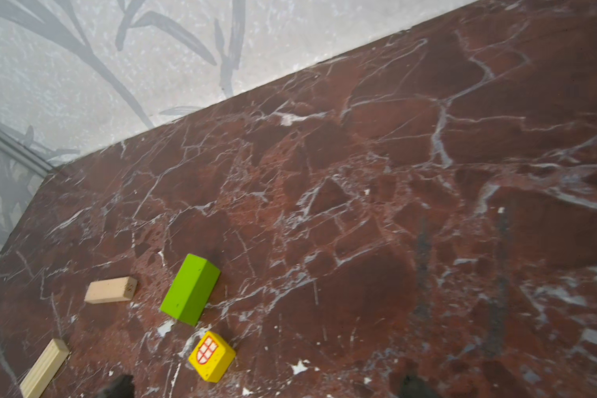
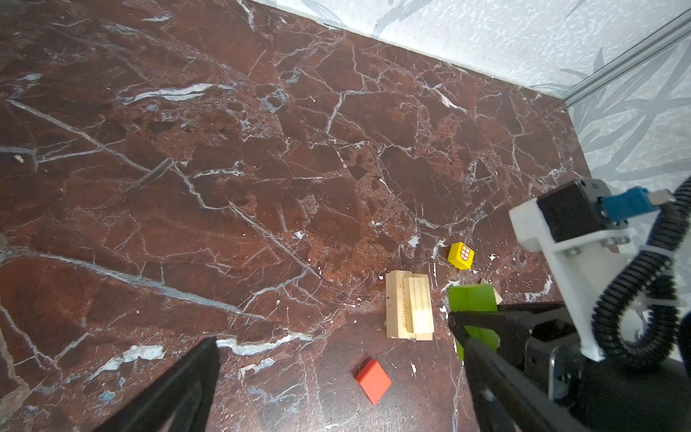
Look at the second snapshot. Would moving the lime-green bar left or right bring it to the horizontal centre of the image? left
